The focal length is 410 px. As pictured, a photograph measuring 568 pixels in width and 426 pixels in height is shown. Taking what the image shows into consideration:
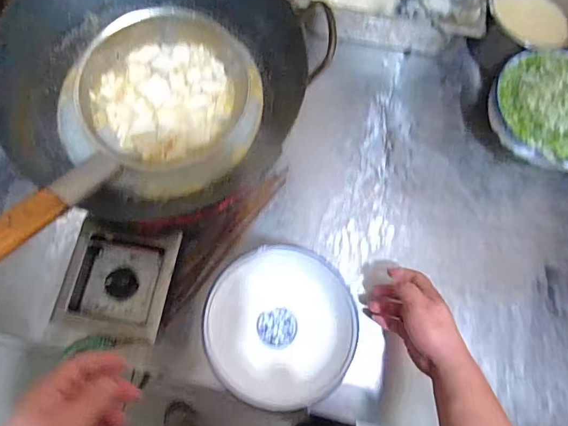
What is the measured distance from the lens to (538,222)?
720mm

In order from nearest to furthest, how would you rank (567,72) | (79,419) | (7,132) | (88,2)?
(79,419), (7,132), (88,2), (567,72)

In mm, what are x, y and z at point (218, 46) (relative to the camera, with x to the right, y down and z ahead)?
(-97, -243, 590)

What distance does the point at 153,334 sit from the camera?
50.7cm

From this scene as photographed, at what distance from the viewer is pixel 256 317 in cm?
61.0

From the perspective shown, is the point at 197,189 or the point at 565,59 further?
the point at 565,59

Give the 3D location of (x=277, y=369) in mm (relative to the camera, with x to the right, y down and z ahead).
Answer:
(-11, 219, 587)

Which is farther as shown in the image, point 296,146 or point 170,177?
point 296,146

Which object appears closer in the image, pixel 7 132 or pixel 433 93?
pixel 7 132

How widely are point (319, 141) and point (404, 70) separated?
222 mm

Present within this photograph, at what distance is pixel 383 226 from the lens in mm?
686

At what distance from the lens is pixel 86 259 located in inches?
21.99

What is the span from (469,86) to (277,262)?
54.0 cm

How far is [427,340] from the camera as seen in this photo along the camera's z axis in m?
0.49

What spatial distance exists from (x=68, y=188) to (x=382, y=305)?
0.44 m

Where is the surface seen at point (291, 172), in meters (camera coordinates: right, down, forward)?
(0.011, -0.070, 0.707)

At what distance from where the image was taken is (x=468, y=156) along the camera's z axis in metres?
0.74

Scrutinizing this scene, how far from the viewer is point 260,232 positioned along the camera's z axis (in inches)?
26.51

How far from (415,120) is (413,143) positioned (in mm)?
47

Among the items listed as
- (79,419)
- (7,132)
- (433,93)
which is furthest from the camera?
(433,93)

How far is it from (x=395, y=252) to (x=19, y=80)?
593 millimetres

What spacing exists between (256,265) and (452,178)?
1.220ft

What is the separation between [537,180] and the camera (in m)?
0.75
